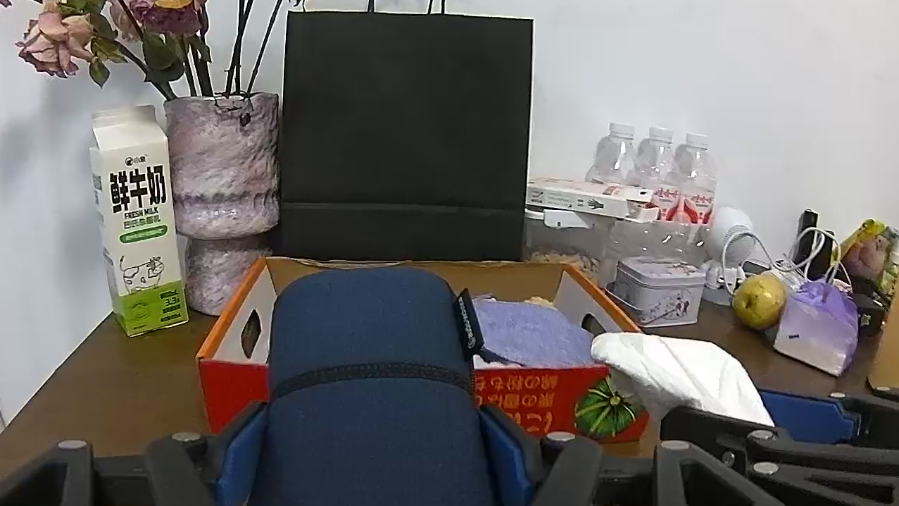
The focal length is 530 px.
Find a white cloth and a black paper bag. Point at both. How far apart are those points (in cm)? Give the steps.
White cloth: at (669, 374), depth ~ 15.9 cm
Black paper bag: at (407, 113), depth ~ 50.8 cm
Offset across the image ~ 21.3 cm
Depth offset = 50.8 - 15.9 = 34.9 cm
Total distance = sqrt(offset across the image**2 + depth offset**2) = sqrt(21.3**2 + 34.9**2) = 40.9 cm
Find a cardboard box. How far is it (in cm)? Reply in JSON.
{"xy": [544, 399], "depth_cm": 33.9}
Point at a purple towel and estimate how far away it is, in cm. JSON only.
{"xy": [524, 333], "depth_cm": 40.6}
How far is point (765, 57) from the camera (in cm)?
57.4
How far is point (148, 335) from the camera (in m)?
0.517
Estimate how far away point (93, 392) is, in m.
0.409
